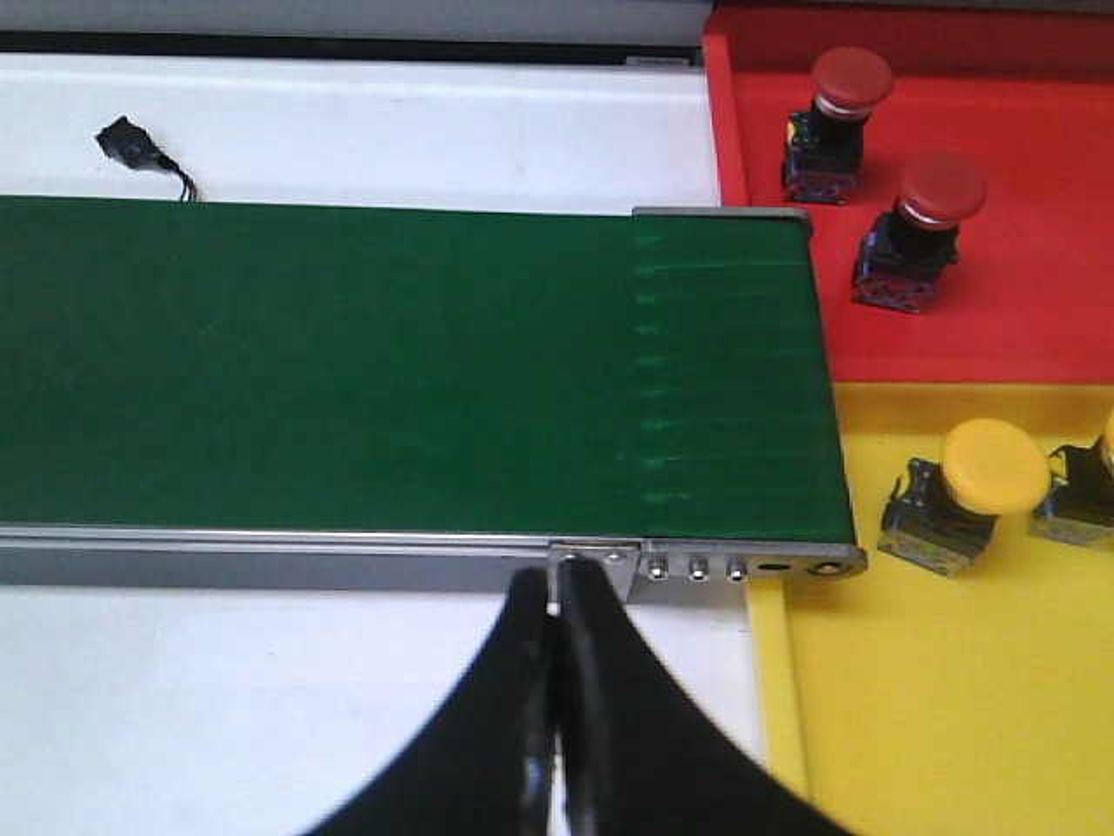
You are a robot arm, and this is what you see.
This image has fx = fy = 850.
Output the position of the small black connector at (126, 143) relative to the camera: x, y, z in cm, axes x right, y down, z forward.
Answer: -23.5, -13.8, 46.3
